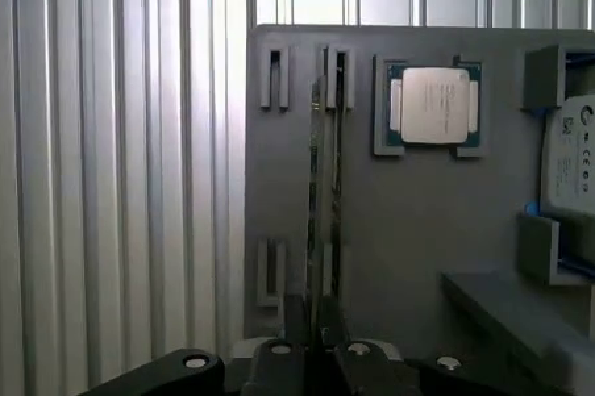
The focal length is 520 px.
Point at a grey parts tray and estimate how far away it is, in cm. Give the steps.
Pixel: (356, 205)
Opposite edges: (246, 188), (536, 194)
Span in the image = sqrt((536 - 246)^2 + (194 - 188)^2) = 290 px
Actual span: about 16.5 cm
Depth = focal length * actual span / span in the image = 520 * 16.5 / 290 = 29.6 cm
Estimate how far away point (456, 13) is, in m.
0.297
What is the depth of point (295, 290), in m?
0.296
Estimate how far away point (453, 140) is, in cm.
28.1
